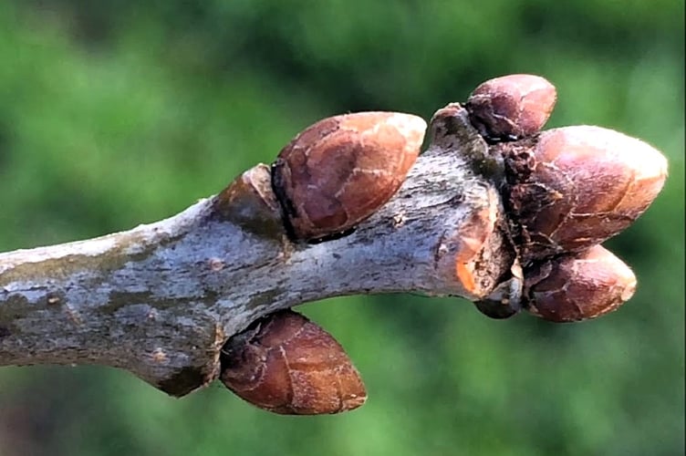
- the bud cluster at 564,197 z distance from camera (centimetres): 6.6
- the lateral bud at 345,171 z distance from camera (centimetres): 6.3
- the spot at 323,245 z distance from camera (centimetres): 6.6
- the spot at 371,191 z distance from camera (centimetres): 6.3
